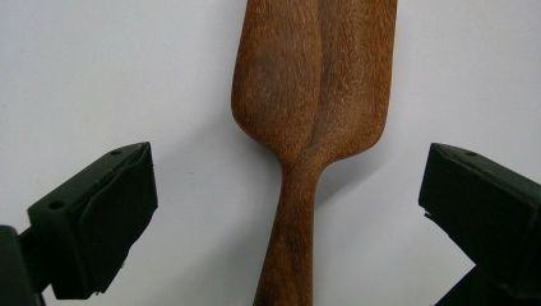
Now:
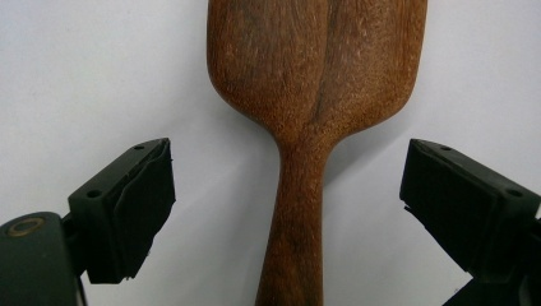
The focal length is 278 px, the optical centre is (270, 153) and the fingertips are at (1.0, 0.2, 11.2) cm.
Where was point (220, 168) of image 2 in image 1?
[231, 187]
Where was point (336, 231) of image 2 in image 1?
[326, 247]
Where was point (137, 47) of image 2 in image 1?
[173, 90]
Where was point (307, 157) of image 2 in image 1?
[303, 174]
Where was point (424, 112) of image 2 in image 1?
[396, 152]
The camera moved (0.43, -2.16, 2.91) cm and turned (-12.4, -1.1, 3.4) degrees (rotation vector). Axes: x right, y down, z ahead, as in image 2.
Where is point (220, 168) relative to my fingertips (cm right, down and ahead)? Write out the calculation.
In image 1: (231, 187)
Lens distortion: small
With the camera's turn undone = (231, 187) rotated by (12.4, 1.1, -3.4) degrees = (237, 129)
Disparity in y = 129 − 168 = -39 px
Pixels from centre = 129 − 153 = -24 px
Depth = (focal length × move down − pixels from centre × move ahead) ÷ disparity = (278 × (-2.16) − (-24) × 2.91) ÷ (-39) = (-600.48 − (-69.84)) ÷ (-39) = -530.64 ÷ (-39) = 13.6 cm
Right of the camera = (x − centre x) × depth ÷ focal length = (220 − 270) × 13.6 ÷ 278 = -2.4 cm
Down from the camera = (y − centre y) × depth ÷ focal length = (168 − 153) × 13.6 ÷ 278 = 0.7 cm
From the fingertips = (right, down, depth) − fingertips = (-2.4, 0.7, 13.6) − (1.0, 0.2, 11.2) = (-3.4, 0.5, 2.4) cm
Would the fingertips close on that exact spot? no
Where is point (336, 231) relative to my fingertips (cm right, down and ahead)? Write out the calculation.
In image 1: (326, 247)
Lens distortion: small
With the camera's turn undone = (326, 247) rotated by (12.4, 1.1, -3.4) degrees = (332, 180)
Disparity in y = 180 − 231 = -51 px
Pixels from centre = 180 − 153 = 27 px
Depth = (focal length × move down − pixels from centre × move ahead) ÷ disparity = (278 × (-2.16) − 27 × 2.91) ÷ (-51) = (-600.48 − 78.57) ÷ (-51) = -679.05 ÷ (-51) = 13.3 cm
Right of the camera = (x − centre x) × depth ÷ focal length = (336 − 270) × 13.3 ÷ 278 = 3.2 cm
Down from the camera = (y − centre y) × depth ÷ focal length = (231 − 153) × 13.3 ÷ 278 = 3.7 cm
From the fingertips = (right, down, depth) − fingertips = (3.2, 3.7, 13.3) − (1.0, 0.2, 11.2) = (2.2, 3.5, 2.1) cm
Would the fingertips close on that exact spot? no
